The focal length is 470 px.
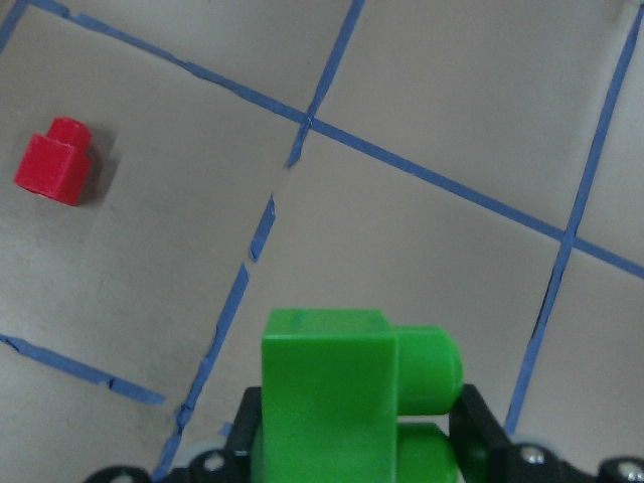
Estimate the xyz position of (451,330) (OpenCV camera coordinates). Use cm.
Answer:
(10.2, 7.1, 37.4)

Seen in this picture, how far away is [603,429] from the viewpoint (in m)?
0.381

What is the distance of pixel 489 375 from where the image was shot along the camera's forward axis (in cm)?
37.4

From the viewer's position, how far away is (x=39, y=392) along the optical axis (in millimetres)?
329

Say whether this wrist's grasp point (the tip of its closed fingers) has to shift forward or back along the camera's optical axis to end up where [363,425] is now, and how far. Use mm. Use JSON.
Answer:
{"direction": "back", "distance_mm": 36}

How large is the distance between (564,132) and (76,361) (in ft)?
1.424

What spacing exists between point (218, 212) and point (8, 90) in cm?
18.3

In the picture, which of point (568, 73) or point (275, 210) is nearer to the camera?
point (275, 210)

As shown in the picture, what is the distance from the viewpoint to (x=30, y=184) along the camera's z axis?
1.031ft

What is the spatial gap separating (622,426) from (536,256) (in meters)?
0.156

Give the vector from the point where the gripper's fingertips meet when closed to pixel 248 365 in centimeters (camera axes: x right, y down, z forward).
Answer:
(-6.9, 3.5, 18.9)

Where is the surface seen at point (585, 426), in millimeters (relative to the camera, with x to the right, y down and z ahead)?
(212, 150, 379)

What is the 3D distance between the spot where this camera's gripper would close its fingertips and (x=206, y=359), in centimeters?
21.3

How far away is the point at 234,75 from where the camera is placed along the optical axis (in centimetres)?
37.6

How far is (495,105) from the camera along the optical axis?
0.404 metres

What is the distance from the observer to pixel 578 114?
413mm

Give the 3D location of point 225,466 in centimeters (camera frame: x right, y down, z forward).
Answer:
(-2.3, 5.2, 10.8)

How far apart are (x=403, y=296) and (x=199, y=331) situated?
15.9 cm

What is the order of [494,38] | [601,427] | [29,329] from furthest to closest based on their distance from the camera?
[494,38] > [601,427] > [29,329]

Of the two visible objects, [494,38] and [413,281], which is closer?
[413,281]

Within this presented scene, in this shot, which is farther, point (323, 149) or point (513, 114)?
point (513, 114)

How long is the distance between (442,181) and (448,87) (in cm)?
8.3

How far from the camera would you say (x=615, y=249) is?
0.403m

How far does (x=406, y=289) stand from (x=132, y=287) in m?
0.209

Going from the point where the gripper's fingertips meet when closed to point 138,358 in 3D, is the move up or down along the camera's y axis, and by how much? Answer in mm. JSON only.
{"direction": "down", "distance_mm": 28}

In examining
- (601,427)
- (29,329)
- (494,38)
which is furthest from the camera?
(494,38)

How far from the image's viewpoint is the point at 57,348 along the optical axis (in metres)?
0.334
